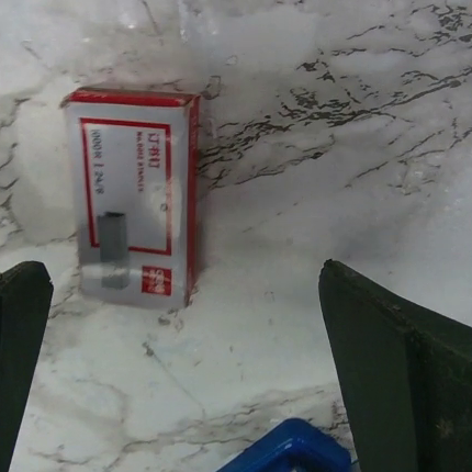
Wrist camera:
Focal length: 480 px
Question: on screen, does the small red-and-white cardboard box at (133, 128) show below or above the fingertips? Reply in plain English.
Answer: The small red-and-white cardboard box at (133, 128) appears above the fingertips in the picture.

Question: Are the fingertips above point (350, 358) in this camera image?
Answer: Yes.

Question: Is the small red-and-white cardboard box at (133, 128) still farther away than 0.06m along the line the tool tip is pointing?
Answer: no

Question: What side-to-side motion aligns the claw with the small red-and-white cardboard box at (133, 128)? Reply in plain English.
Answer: For the fingers to line up with the small red-and-white cardboard box at (133, 128), the hand should shift 0.014m left.

